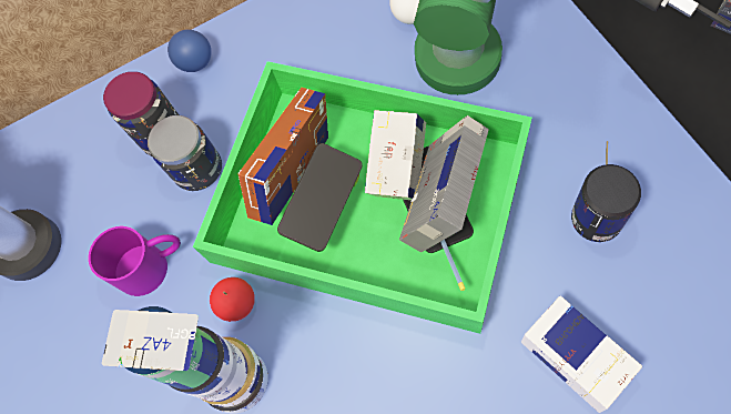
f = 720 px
(1) Give the depth of the phone @ (320,198) relative to the camera.
Solution: 99.1 cm
(2) how far apart the phone @ (320,198) and the ball @ (406,1)
Solution: 35.0 cm
(3) So how far away from us is the spot at (159,70) in this picture?
Solution: 118.3 cm
(4) depth from camera for the ball @ (406,1)
Solution: 110.5 cm
(5) Measure the box @ (395,154) to the spot at (159,70), straight line.
Solution: 45.6 cm
(6) Give me the range from the camera to the box @ (395,154).
Solution: 97.3 cm
